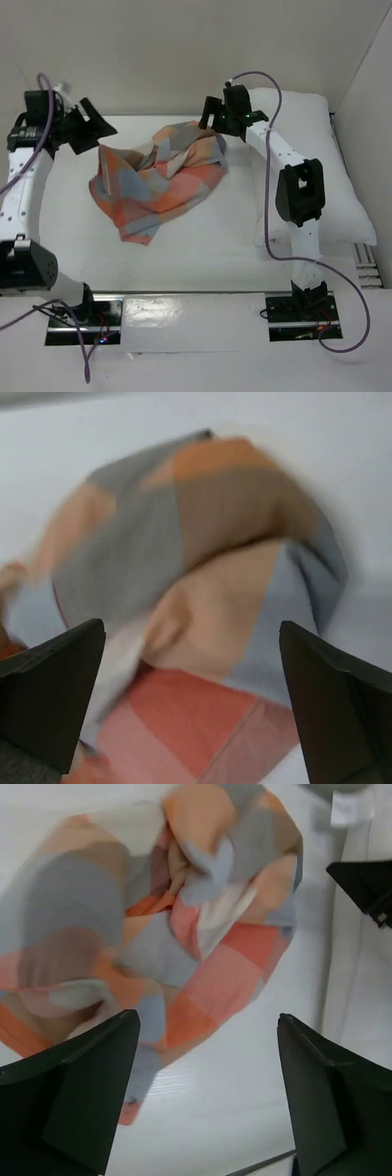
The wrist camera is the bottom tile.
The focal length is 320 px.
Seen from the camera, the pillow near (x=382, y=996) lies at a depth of 20.0 in.
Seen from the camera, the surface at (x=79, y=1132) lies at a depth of 3.6 in.
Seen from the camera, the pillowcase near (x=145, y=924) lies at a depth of 15.9 in.
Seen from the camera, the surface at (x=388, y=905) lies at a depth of 13.6 in.
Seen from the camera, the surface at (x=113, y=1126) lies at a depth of 4.7 in.
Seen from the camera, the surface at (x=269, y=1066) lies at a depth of 22.8 in.
